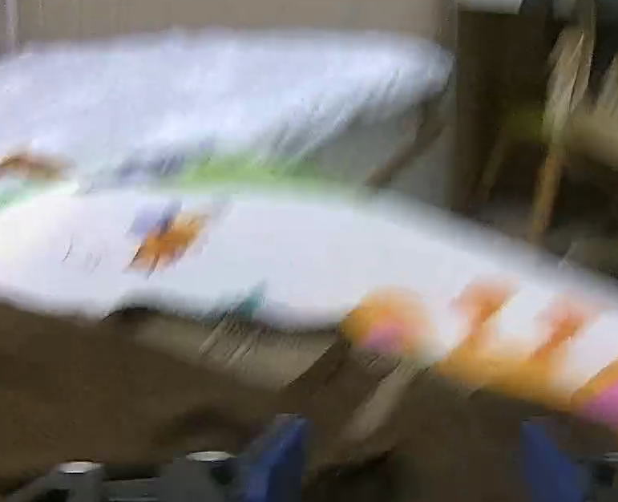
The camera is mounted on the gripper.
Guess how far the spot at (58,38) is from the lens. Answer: 173.7 centimeters
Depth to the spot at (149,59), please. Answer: 125.0 centimeters
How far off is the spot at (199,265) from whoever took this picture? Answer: 39.9 centimeters
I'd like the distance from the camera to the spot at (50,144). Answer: 75.6 centimeters
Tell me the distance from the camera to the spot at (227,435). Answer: 21.6 centimeters
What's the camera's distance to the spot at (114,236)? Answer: 44.1 centimeters
